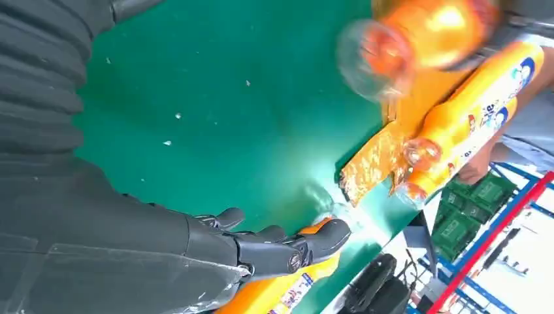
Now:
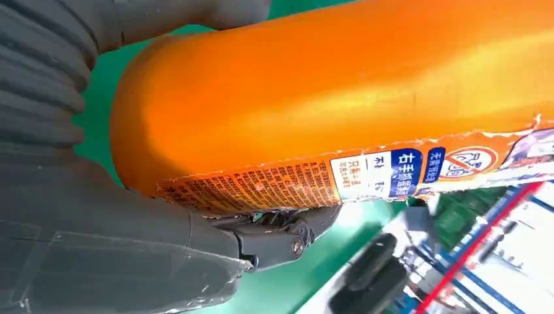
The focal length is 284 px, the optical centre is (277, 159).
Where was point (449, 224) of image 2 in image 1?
[451, 232]
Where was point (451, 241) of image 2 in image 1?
[454, 250]
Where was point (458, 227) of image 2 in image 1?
[460, 235]
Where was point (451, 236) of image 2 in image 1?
[453, 245]
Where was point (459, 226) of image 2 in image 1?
[461, 234]
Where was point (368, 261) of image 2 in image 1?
[368, 282]
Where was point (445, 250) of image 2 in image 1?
[448, 260]
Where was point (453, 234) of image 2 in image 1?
[455, 243]
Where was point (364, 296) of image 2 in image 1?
out of view
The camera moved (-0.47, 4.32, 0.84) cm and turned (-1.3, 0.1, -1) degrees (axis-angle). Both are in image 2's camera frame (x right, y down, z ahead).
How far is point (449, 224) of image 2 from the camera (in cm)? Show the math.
Match in image 1: (451, 232)
Lens distortion: small
With the camera's turn undone = (451, 232) rotated by (1.3, -0.1, 1) degrees = (448, 228)
Parallax in y = 228 - 224 = 4 px, too small to triangulate
Depth by eye ≈ 254.4 cm
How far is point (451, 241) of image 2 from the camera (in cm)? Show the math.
Match in image 1: (454, 250)
Lens distortion: small
With the camera's turn undone = (454, 250) rotated by (1.3, -0.1, 1) degrees = (451, 246)
Parallax in y = 246 - 241 = 5 px, too small to triangulate
Depth by eye ≈ 247.2 cm
